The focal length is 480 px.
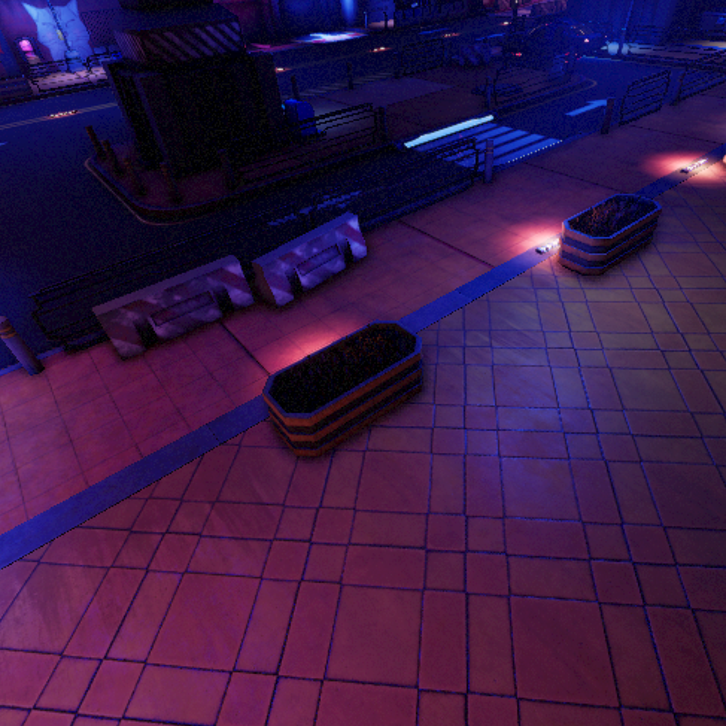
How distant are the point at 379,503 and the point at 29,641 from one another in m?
3.81

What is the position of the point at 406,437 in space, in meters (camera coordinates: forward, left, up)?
(6.53, -0.62, -1.02)

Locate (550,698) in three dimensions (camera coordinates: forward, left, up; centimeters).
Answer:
(414, -168, -298)

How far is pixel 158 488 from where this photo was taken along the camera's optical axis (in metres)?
6.40

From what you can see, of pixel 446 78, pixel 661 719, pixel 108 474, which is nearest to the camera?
pixel 661 719

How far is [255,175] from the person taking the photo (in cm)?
1473

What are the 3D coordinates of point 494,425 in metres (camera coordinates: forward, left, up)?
(6.50, -1.84, -0.87)

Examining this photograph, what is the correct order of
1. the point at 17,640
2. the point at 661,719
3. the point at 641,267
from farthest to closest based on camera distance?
the point at 641,267, the point at 17,640, the point at 661,719

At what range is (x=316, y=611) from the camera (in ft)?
16.3

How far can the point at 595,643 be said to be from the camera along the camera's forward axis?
4402 mm

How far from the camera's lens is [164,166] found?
12.9 m

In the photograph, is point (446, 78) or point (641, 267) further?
point (446, 78)

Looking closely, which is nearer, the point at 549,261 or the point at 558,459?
the point at 558,459

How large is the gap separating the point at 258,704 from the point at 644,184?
13512mm

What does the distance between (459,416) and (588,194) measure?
27.2 ft

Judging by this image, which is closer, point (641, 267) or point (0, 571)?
point (0, 571)

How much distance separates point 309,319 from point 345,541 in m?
4.44

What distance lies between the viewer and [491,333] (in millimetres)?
7988

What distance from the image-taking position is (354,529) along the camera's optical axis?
18.4 ft

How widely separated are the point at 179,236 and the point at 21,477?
737 centimetres

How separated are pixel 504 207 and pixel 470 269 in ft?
9.95

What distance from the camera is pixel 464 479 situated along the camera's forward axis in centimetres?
592

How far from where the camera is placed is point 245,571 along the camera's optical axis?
213 inches
